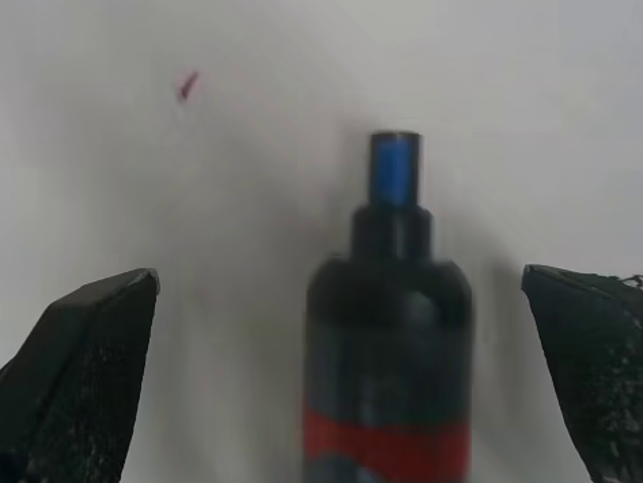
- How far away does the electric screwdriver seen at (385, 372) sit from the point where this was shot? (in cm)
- 9.9 centimeters.
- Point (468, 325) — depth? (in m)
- 0.105 meters.
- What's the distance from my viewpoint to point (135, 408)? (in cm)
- 8.7 centimeters.
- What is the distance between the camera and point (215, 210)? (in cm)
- 12.8 centimeters.
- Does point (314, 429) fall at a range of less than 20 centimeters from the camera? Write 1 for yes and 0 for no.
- 1
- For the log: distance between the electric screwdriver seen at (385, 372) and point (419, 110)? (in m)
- 0.057 meters.
